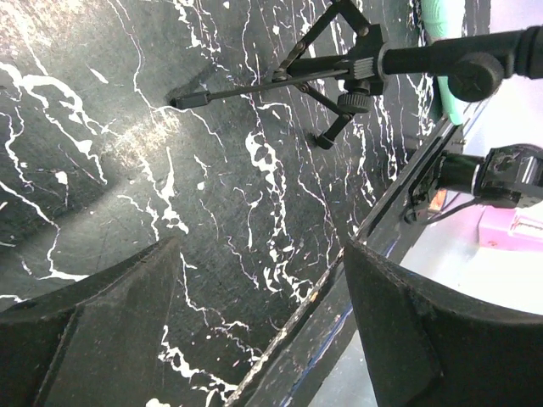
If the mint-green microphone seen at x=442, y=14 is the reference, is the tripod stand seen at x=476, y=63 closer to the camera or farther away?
closer
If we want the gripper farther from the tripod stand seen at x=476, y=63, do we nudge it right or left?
left
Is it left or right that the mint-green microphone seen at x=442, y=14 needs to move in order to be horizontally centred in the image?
left
